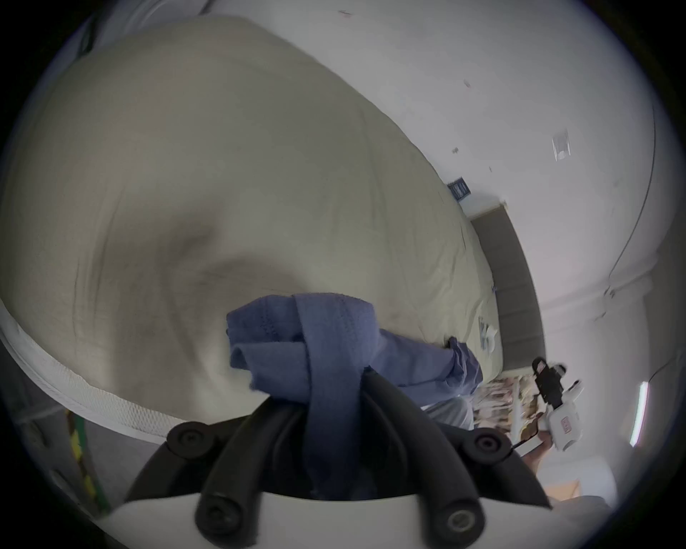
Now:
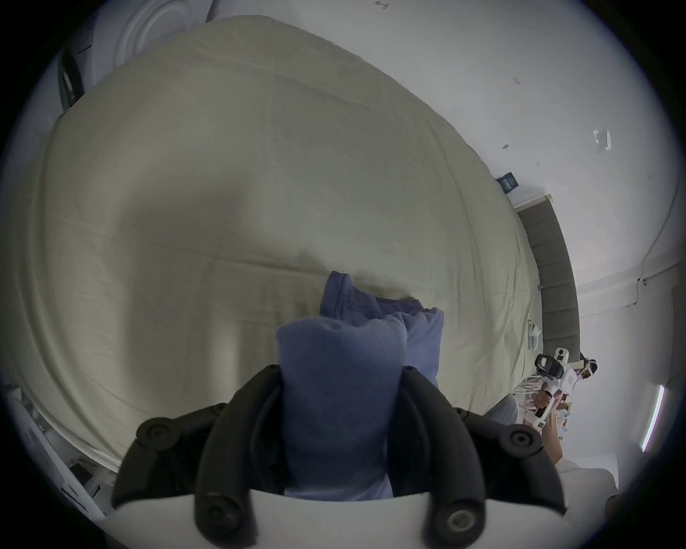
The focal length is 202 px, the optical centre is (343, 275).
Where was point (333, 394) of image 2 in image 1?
moved
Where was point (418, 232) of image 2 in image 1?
[279, 141]
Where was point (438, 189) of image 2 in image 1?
[332, 133]
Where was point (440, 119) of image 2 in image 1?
[378, 113]
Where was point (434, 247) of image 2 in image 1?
[298, 158]
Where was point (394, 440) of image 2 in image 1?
on the gripper
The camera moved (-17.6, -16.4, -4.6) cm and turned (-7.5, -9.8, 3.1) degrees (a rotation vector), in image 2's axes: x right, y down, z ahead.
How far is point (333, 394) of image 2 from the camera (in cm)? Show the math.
In image 1: it moved, so can't triangulate
Depth by eye: about 7.7 cm
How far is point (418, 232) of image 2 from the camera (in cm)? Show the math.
In image 1: (279, 141)
Lens distortion: too large to triangulate
Depth by eye: about 28.2 cm
